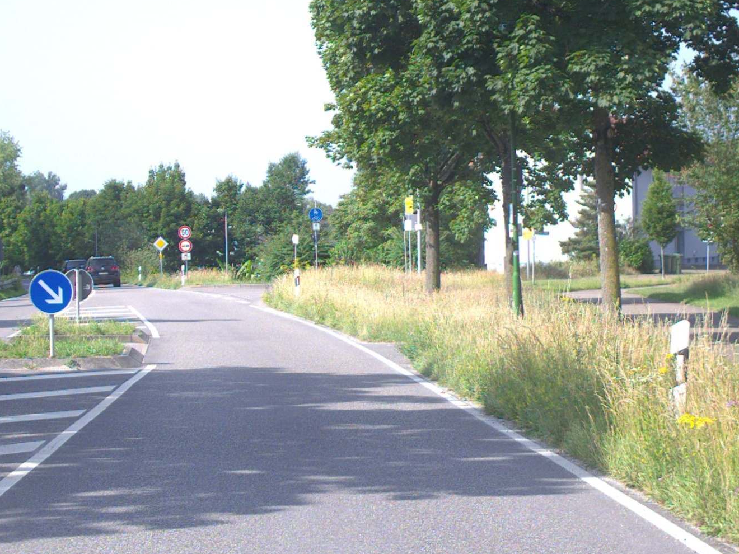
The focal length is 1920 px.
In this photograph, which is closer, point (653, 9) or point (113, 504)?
point (113, 504)

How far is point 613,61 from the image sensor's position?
2492 centimetres

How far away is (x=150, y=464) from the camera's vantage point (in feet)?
47.4

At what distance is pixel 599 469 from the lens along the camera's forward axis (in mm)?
14044

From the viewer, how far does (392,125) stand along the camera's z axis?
33479mm

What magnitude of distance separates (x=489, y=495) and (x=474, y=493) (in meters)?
0.23

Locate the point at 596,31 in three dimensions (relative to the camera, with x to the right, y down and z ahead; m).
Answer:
(3.22, -3.47, 27.42)

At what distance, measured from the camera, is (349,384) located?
2343cm

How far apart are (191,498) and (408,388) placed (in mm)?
10655

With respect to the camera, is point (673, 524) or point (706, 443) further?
point (673, 524)

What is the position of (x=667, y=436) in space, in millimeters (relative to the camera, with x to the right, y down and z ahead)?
(1868, 997, 12103)

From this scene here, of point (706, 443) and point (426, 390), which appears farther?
point (426, 390)

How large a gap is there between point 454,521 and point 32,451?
16.7 ft

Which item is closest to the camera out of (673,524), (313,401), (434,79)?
(673,524)

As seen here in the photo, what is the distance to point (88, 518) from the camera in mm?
11439

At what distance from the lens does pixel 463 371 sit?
23.3 m

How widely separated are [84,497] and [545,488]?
3.11 metres

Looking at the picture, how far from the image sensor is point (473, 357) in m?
22.2

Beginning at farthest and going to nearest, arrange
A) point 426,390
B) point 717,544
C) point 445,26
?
point 445,26 > point 426,390 > point 717,544

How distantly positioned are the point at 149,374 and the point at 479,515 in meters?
13.9

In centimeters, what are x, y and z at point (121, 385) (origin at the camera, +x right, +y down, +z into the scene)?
(-296, 129, 2274)

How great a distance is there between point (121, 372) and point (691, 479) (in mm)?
14340

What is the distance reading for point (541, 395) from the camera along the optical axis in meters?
16.9
